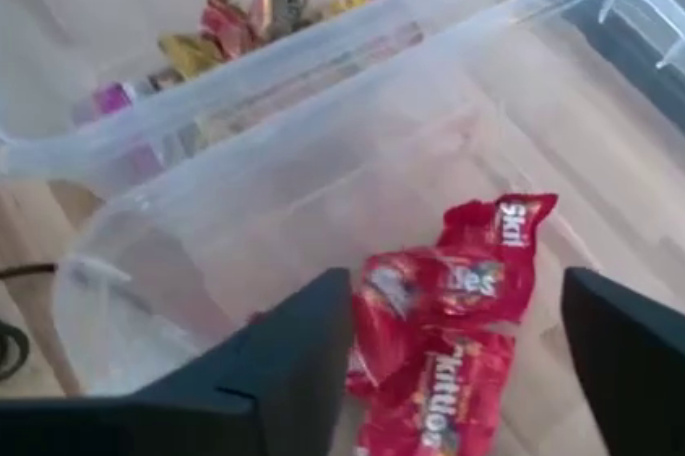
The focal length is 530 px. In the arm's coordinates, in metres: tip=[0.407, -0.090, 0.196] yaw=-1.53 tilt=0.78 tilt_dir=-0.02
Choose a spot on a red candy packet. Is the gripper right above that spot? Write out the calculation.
Red candy packet: at (430, 419)
Going straight down, the gripper lands at: (414, 379)
Gap right in the picture ~ 0.008 m
Gap up in the picture ~ -0.020 m
Picture right, in the arm's axes = (cos(yaw), sin(yaw)) = (cos(-1.53), sin(-1.53)) = (0.041, -0.999)
Picture up, in the arm's axes = (-sin(yaw), cos(yaw)) = (0.999, 0.041)
Move = gap right * picture right + gap up * picture up = 0.008 * (0.041, -0.999) + (-0.020) * (0.999, 0.041) = (-0.020, -0.009) m
Target = tip + move = (0.407, -0.090) + (-0.020, -0.009) = (0.387, -0.099) m
Distance to move = sqrt((-0.020)**2 + (-0.009)**2) = 0.022 m
Lined up (within 0.02 m)? 0.022 >= 0.02, so no
